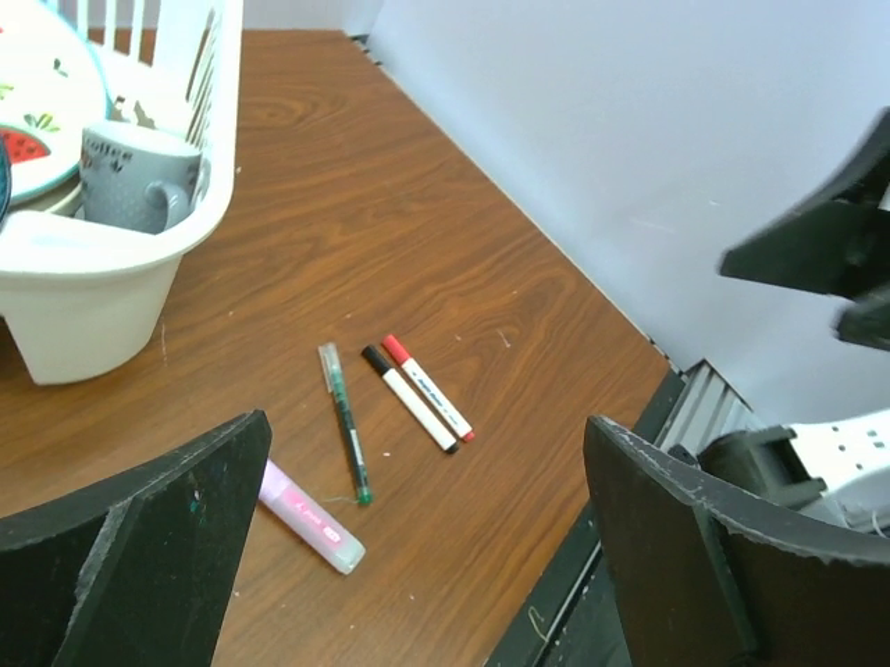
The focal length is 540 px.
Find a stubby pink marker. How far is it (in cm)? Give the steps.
Position in the image: (282, 496)
Endpoints: (296, 531), (319, 505)
Apparent size = √((319 − 296)² + (531 − 505)²) = 35 px
Actual size ≈ 2.2 cm
Depth = focal length × actual size ÷ apparent size = 540 × 2.2 ÷ 35 = 33.9 cm
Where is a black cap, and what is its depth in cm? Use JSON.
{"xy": [369, 353], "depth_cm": 48.8}
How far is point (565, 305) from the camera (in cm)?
69.8
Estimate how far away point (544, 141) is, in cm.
78.6
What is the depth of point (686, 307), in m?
0.761
